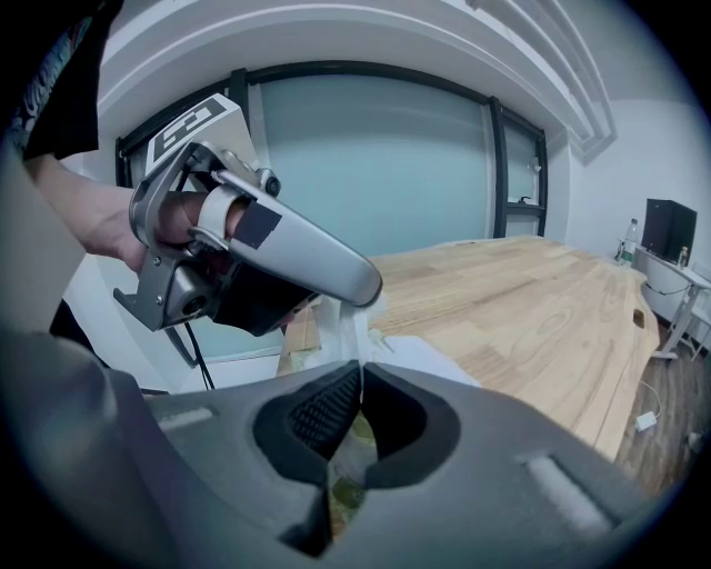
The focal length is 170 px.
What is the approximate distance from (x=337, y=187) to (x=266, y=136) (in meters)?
0.49

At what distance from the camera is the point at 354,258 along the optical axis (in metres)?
0.08

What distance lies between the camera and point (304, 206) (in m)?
0.86

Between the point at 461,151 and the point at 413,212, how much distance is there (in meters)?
0.61

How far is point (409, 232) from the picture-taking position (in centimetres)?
105.3

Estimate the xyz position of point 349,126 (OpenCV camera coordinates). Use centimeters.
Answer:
(-5.1, -84.3, 73.5)

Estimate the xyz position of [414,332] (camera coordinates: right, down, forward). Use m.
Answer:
(0.083, 0.080, 0.235)

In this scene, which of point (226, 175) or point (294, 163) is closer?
point (226, 175)

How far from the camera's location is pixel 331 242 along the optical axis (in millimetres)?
78

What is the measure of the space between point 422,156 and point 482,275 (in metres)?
0.91

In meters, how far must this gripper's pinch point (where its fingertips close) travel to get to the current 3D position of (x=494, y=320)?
0.26

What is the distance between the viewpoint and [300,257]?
74mm

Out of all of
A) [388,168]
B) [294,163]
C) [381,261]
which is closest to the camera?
[381,261]

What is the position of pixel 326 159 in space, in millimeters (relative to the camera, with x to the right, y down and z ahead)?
(-176, -646, 787)

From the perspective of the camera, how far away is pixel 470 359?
0.17m

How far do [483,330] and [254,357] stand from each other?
4.806 ft

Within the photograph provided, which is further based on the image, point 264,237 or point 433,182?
point 433,182

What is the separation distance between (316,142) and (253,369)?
1.56 meters

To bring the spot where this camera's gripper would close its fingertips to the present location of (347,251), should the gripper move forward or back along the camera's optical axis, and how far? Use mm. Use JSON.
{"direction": "back", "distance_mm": 26}

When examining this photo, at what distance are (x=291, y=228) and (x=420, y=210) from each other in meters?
1.12

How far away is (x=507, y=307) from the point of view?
24.7 cm

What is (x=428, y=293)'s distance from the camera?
1.095 ft

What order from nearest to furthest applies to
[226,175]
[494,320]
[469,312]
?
1. [226,175]
2. [494,320]
3. [469,312]

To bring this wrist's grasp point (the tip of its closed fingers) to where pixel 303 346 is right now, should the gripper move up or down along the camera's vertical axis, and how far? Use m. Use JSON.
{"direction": "down", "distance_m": 0.049}

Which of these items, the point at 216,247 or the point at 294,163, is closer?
the point at 216,247

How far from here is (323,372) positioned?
0.09 meters

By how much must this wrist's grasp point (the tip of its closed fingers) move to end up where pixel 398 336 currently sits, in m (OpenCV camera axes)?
(0.065, 0.030, 0.127)
